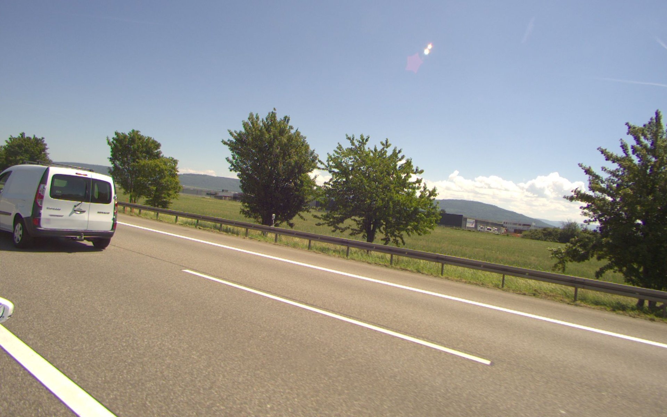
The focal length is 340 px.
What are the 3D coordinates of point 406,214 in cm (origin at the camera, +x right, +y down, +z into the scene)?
(415, -19, 1984)

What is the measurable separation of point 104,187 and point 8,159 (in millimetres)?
52423

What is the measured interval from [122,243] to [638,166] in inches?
700

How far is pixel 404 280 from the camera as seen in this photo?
33.4 ft

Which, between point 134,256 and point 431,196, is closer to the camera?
point 134,256

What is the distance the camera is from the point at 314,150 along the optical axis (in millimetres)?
23041

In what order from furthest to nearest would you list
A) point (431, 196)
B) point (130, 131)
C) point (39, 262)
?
1. point (130, 131)
2. point (431, 196)
3. point (39, 262)

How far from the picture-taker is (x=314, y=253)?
14.3 metres

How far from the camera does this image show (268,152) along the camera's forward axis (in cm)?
2207

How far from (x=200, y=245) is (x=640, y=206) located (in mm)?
17129

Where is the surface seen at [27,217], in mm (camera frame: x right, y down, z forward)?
(-6342, -19, 7070)

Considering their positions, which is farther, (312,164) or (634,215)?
(312,164)

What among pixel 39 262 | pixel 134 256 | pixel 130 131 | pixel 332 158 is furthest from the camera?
pixel 130 131

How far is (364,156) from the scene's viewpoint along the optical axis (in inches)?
790

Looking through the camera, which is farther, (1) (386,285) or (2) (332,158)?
(2) (332,158)

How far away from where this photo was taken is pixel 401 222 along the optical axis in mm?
19195

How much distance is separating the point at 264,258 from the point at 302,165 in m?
12.2

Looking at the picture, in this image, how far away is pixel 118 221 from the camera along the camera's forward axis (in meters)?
7.47

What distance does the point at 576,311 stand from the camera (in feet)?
28.6

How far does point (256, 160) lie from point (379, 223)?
884 cm

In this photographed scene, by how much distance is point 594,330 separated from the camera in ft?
23.5

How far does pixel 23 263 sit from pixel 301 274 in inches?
214

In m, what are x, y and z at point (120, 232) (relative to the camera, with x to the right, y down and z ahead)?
(-4.71, 0.32, 7.51)
